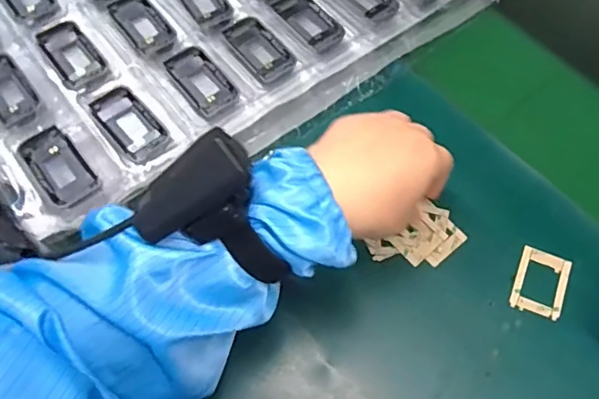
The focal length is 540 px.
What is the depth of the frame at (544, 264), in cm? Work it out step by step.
Edge pixels: (551, 253), (532, 314)
Real span ~ 5.2 cm
Span in pixels = sqrt((551 - 532)**2 + (314 - 253)**2) = 64 px
Depth = focal length * real span / span in pixels = 540 * 5.2 / 64 = 43.9 cm
